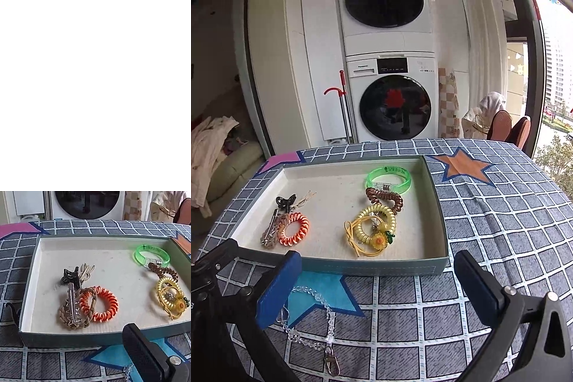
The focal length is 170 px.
Looking through the camera, pixel (163,268) is about 29.6 cm away.
Looking through the camera, the shallow grey-green box seen at (71,339) is about 16.9 cm away.
Looking through the camera, the small black hook seen at (13,310) is about 21.5 cm away.
Looking through the camera, the sunflower charm seen at (171,298) is about 25.3 cm away.
Looking through the camera, pixel (184,313) is about 24.1 cm away.
Looking through the camera, the silver clip seen at (71,299) is about 21.8 cm away.
